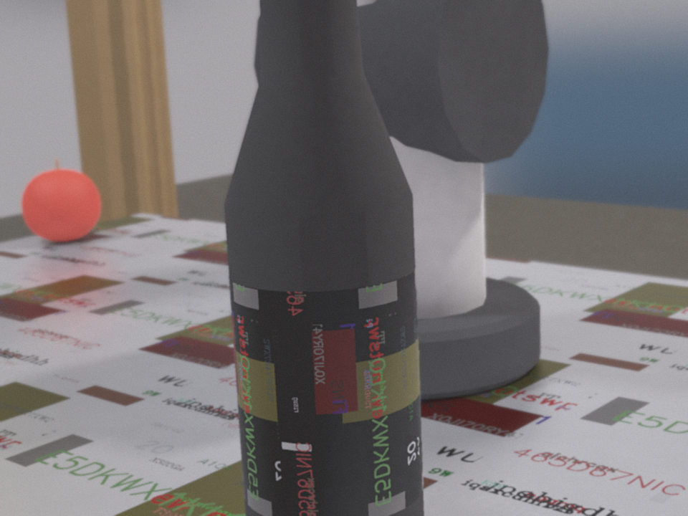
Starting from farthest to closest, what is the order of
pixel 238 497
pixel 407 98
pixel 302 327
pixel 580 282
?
pixel 580 282
pixel 407 98
pixel 238 497
pixel 302 327

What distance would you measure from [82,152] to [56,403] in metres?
3.782

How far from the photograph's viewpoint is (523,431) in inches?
21.74

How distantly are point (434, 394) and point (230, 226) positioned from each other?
258mm

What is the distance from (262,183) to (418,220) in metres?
0.262

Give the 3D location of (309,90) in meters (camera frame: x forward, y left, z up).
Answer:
(0.354, 0.010, 0.050)

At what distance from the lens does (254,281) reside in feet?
1.186

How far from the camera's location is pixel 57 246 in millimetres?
1048

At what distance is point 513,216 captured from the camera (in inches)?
212.90

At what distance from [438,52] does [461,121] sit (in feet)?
0.127

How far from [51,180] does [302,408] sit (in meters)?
0.729

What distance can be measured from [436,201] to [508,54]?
0.273ft

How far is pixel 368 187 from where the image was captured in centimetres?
35.5

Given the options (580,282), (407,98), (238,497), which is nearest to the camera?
(238,497)

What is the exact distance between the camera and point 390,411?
1.212 feet

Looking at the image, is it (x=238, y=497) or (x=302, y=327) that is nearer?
(x=302, y=327)

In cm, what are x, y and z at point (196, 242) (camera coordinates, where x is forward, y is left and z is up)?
(103.4, 12.8, 1.3)

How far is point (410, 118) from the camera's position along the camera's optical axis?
0.582 metres

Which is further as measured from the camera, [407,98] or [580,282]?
[580,282]

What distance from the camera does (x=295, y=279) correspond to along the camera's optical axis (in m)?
0.354

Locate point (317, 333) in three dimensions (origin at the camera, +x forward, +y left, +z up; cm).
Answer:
(35.7, 0.8, -2.3)

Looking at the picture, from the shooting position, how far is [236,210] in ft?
1.190
